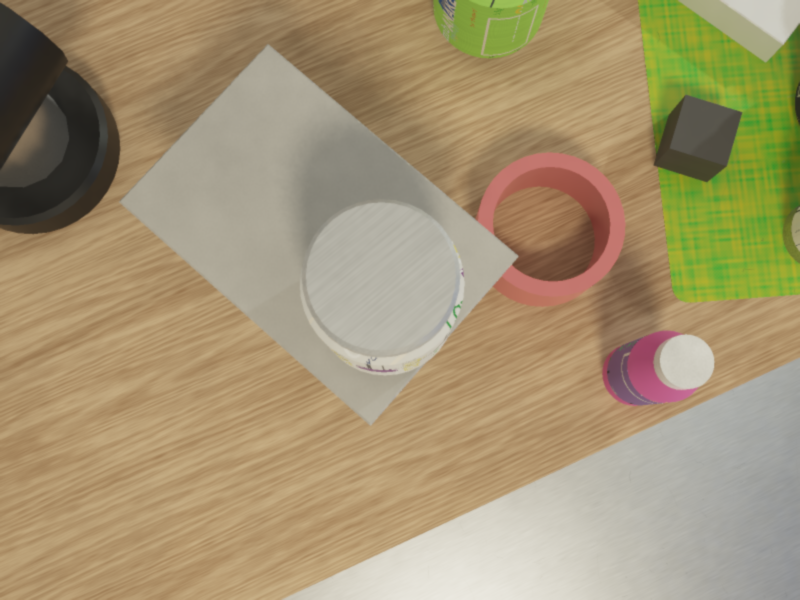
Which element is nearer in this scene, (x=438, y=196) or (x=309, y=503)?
(x=438, y=196)

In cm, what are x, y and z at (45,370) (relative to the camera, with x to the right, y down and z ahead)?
(-24.4, 4.8, 61.5)

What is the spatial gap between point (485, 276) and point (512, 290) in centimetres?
12.2

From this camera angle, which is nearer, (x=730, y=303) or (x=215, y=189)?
(x=215, y=189)

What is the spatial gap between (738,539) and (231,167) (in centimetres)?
112.1

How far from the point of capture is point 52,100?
59.7 cm

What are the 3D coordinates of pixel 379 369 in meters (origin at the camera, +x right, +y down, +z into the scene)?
(-0.010, 0.032, 0.415)

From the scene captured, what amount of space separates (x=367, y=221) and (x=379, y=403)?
0.397 feet

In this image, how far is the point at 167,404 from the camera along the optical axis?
2.005ft

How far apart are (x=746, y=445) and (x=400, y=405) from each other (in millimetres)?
917

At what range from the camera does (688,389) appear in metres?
0.515

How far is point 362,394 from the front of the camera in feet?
1.517

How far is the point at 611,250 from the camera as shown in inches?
22.68

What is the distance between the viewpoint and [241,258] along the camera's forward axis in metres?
0.473

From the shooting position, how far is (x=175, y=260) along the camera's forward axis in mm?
626

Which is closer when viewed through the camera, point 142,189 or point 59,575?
point 142,189

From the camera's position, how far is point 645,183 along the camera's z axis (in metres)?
0.632
